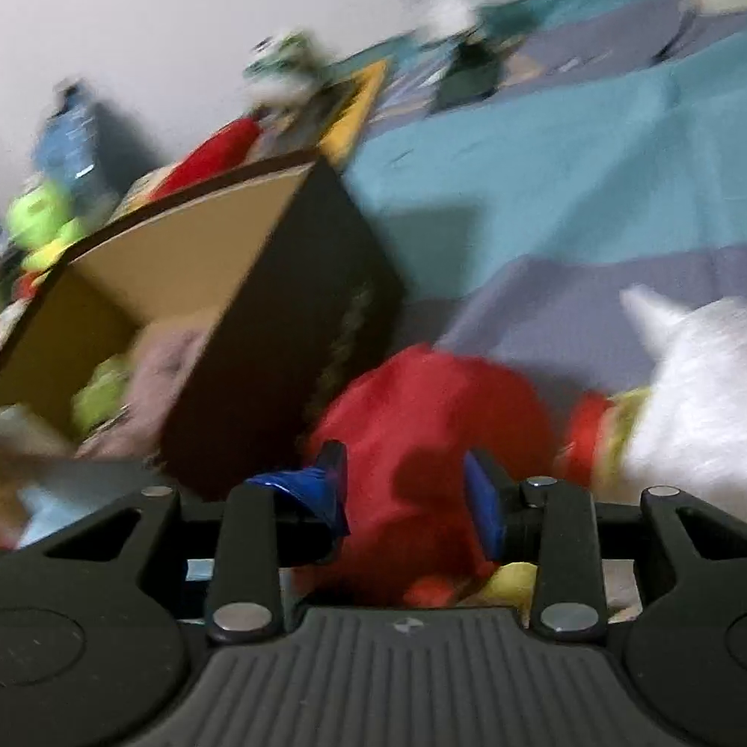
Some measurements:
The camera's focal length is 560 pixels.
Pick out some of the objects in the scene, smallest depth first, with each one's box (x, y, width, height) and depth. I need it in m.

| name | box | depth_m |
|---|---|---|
| red plush toy | [296, 345, 260, 262] | 0.185 |
| green plush toy | [72, 355, 58, 82] | 0.381 |
| red plush toy | [150, 117, 111, 83] | 0.621 |
| green plush toy | [7, 176, 78, 95] | 0.665 |

